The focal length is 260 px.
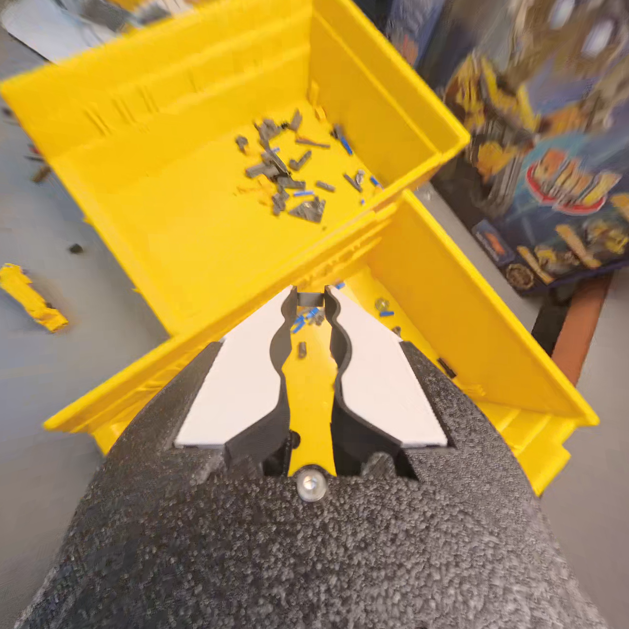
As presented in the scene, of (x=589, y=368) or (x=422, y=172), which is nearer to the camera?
(x=422, y=172)

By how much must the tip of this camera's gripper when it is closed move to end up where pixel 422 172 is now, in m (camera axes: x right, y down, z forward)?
(0.086, -0.098, 0.056)

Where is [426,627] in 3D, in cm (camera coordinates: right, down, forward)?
(1.6, 4.4, 3.7)

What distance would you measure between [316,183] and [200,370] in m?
0.278

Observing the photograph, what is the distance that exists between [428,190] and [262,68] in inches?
8.94

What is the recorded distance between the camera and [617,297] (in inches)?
9.97

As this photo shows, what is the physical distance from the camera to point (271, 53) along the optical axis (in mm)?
267

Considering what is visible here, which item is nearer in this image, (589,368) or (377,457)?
(377,457)

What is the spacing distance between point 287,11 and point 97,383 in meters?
0.389

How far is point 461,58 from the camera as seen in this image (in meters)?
0.226

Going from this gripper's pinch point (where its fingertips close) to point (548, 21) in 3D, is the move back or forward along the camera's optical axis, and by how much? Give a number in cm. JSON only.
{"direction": "forward", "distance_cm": 2.1}

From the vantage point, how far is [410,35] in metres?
0.251

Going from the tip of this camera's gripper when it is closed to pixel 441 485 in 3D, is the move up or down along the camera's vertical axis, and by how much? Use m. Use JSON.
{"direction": "down", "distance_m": 0.050}

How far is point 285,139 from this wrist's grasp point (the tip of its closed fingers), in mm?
256

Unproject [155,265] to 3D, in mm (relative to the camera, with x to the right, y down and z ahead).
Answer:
(-161, -49, 266)

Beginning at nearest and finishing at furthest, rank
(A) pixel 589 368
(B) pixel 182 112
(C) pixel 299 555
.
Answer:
1. (C) pixel 299 555
2. (A) pixel 589 368
3. (B) pixel 182 112

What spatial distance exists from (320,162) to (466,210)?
7.12 inches

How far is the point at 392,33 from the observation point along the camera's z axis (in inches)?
10.43

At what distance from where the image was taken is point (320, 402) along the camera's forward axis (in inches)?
10.20

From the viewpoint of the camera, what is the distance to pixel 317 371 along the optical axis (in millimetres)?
265

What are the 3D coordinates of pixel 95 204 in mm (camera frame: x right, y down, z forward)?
(-186, -93, 224)

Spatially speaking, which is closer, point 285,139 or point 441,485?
point 441,485

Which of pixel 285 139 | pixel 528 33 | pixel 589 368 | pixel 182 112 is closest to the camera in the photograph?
pixel 528 33

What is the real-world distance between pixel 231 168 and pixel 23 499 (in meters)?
0.356

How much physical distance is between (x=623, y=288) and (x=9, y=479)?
575 millimetres

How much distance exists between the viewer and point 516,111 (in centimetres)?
21.5

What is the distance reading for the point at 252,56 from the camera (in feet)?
0.851
